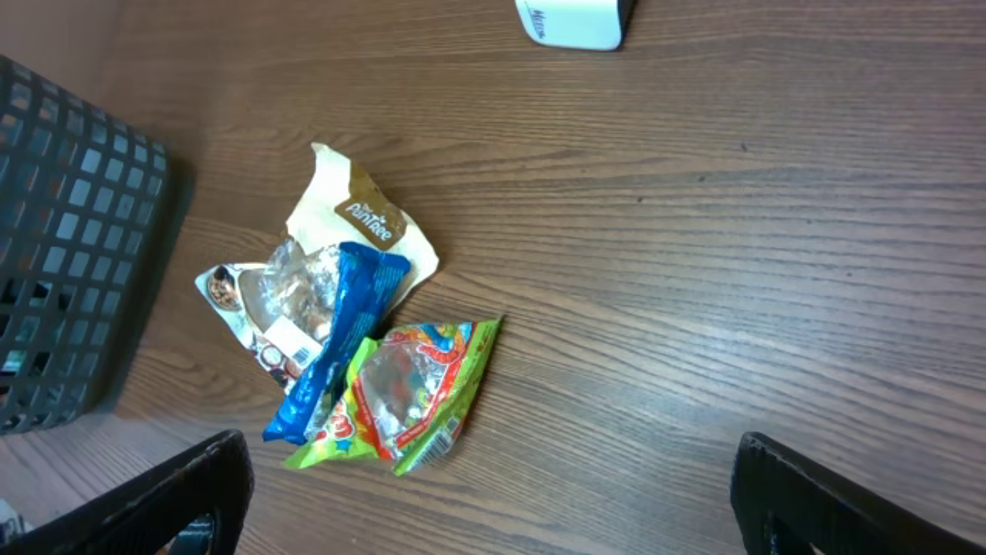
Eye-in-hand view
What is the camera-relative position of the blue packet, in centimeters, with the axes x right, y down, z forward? (-10.1, -0.4, 44.9)
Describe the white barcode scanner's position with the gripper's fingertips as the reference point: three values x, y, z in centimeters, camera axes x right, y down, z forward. (7.8, -23.7, 31.2)
